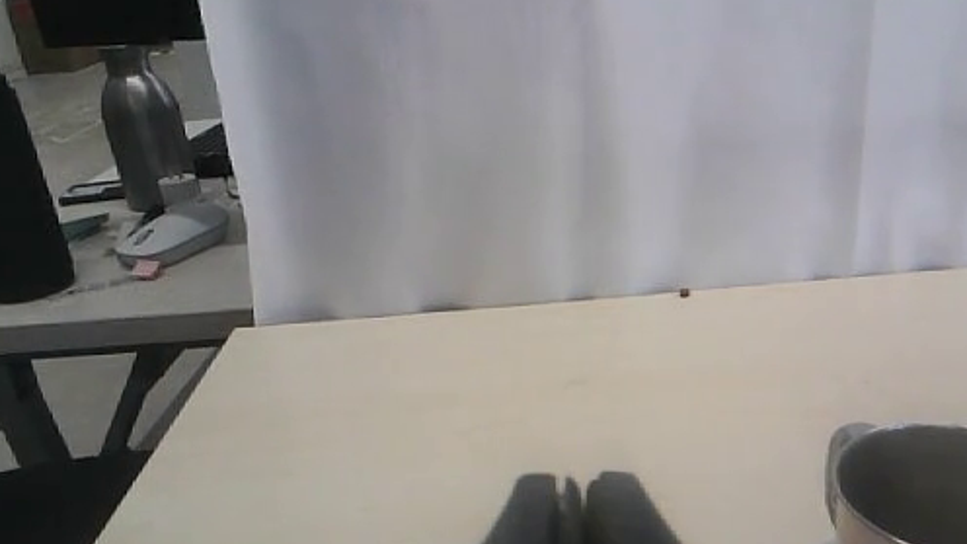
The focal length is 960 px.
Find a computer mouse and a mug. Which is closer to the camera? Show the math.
Computer mouse: pixel (188, 229), depth ≈ 95.8 cm
Mug: pixel (954, 519), depth ≈ 37.9 cm
Compare the depths: 37.9 < 95.8
Answer: mug
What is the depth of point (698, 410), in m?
0.567
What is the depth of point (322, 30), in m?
0.617
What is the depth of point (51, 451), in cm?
95.9
